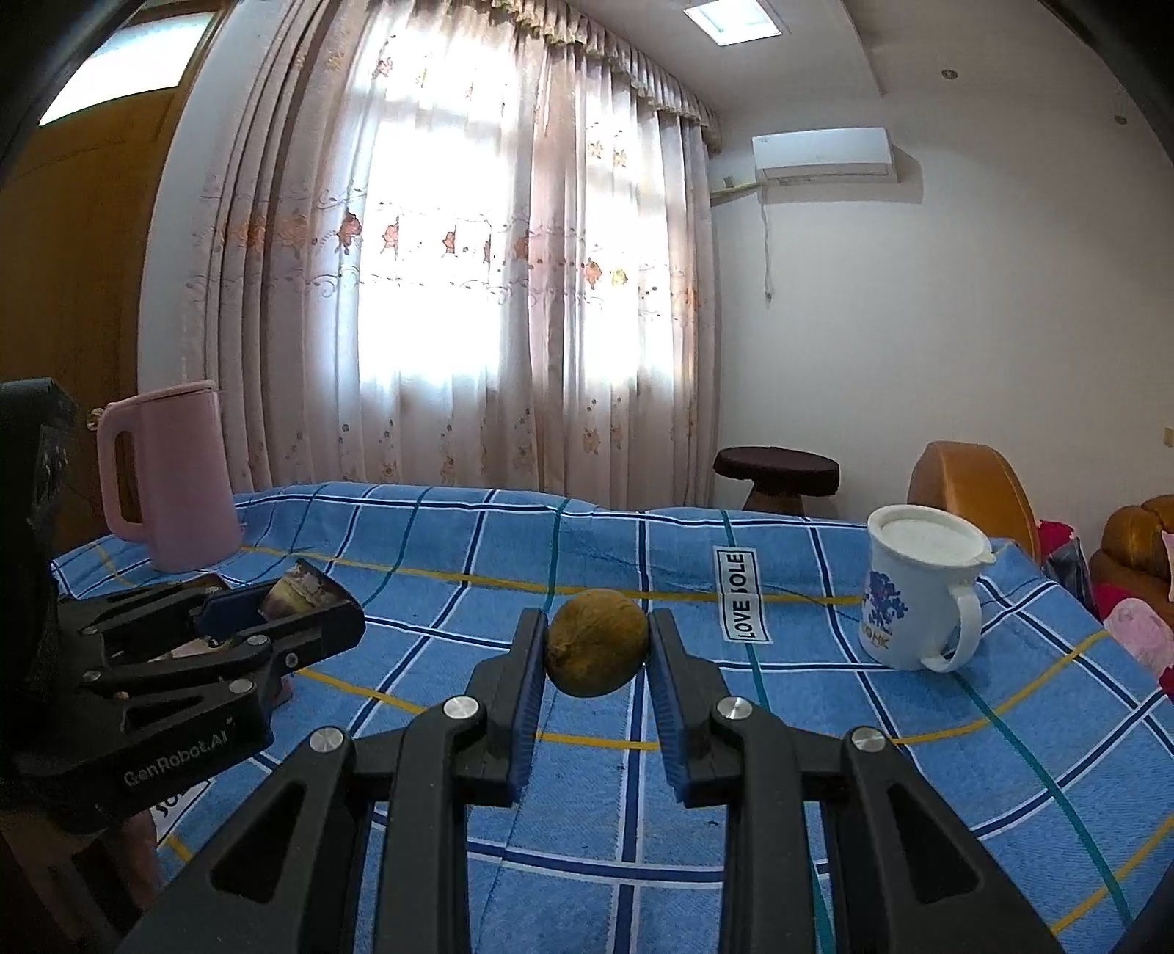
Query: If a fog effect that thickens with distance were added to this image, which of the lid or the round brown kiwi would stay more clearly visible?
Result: The round brown kiwi
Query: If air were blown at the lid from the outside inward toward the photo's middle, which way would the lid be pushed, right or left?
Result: Left
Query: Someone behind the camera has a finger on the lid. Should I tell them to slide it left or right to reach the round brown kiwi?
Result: Left
